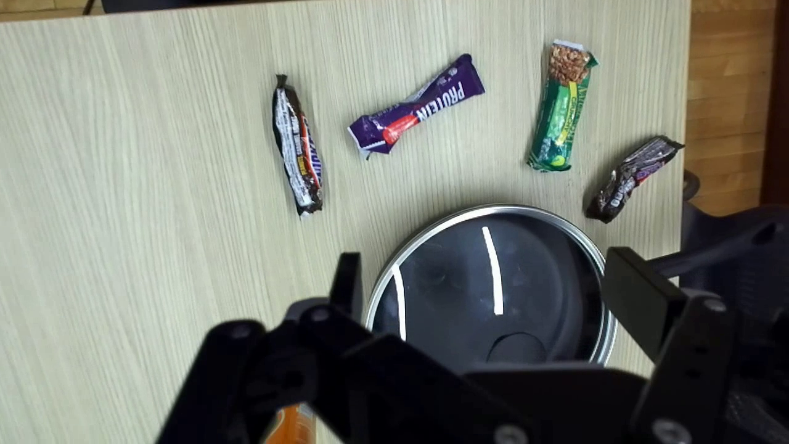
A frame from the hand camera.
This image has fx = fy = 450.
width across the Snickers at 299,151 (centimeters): 3.5
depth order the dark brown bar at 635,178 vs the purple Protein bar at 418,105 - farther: dark brown bar
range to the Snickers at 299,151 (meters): 0.440
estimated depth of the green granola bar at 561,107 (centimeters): 47.0
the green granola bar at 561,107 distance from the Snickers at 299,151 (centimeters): 27.4
